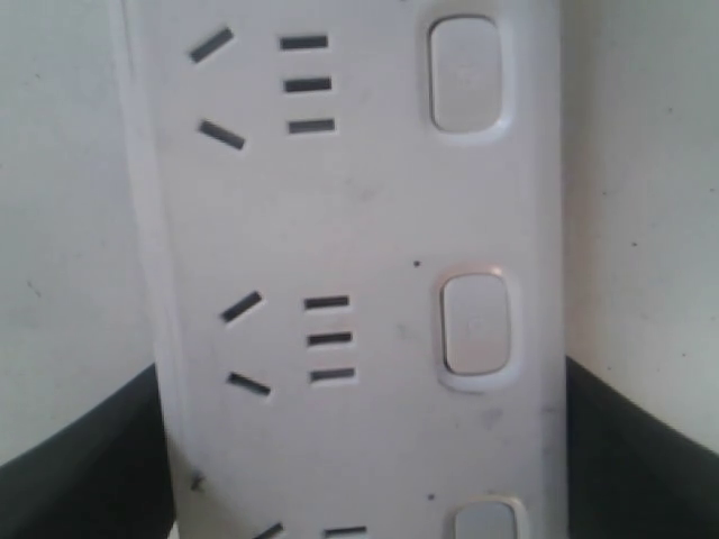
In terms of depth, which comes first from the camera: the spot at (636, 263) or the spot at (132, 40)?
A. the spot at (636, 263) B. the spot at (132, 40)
B. the spot at (132, 40)
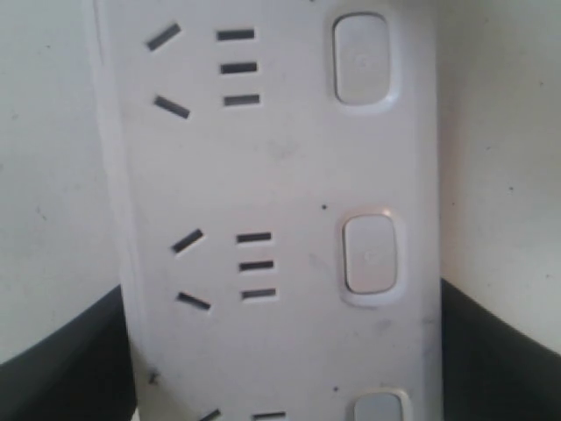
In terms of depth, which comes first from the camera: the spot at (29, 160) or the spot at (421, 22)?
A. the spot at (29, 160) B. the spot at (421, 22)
B. the spot at (421, 22)
